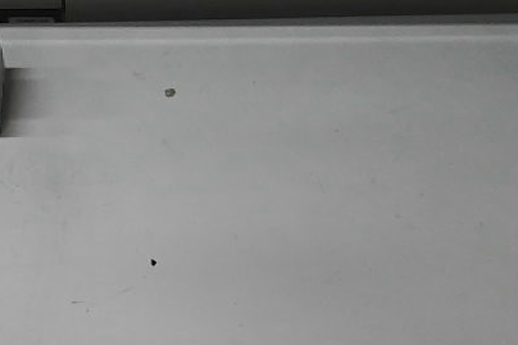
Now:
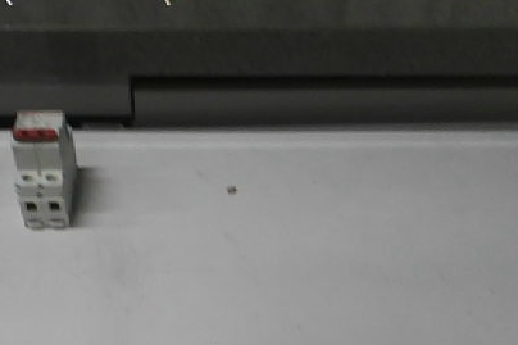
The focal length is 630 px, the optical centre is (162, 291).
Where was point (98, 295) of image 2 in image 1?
[34, 209]
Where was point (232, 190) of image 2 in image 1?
[170, 92]
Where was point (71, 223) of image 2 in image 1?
[1, 133]
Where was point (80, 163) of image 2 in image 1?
[8, 64]
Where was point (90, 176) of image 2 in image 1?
[19, 78]
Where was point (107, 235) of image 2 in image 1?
[40, 144]
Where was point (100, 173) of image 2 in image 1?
[30, 75]
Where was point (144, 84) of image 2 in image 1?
out of view
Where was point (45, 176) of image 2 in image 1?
out of view
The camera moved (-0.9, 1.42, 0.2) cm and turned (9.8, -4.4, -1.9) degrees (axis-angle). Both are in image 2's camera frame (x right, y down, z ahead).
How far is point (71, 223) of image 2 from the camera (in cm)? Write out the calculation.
Match in image 1: (1, 133)
Lens distortion: small
Without the rotation = (1, 133) rotated by (-9.8, 4.4, 1.9) degrees = (59, 241)
Disparity in y = 241 − 223 = 18 px
Pixels from centre = 241 − 291 = -50 px
Depth = (focal length × move down − pixels from centre × move ahead) / disparity = (630 × 1.42 − (-50) × 0.2) / 18 = (894.6 − (-10)) / 18 = 904.6 / 18 = 50.3 cm
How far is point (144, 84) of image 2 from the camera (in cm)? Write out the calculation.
Match in image 1: out of view, so can't triangulate
Depth by eye ≈ 55.6 cm
